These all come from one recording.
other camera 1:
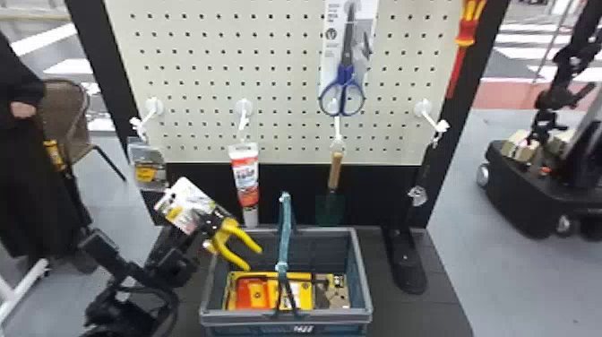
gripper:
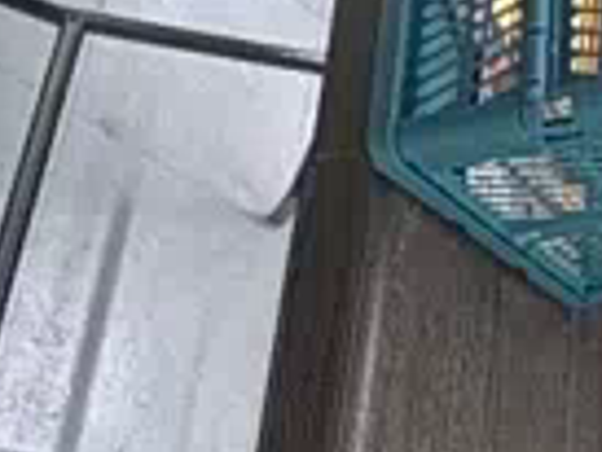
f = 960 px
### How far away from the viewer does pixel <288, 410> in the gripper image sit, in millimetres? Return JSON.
{"result_mm": 318}

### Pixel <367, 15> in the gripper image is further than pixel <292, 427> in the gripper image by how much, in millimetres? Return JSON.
{"result_mm": 57}

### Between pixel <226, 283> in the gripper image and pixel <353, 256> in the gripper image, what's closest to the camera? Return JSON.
{"result": "pixel <353, 256> in the gripper image"}

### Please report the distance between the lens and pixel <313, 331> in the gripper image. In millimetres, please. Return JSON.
{"result_mm": 323}

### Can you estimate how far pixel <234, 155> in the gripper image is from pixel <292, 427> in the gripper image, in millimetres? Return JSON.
{"result_mm": 1092}

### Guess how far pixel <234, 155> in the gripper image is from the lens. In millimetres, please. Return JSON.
{"result_mm": 1389}

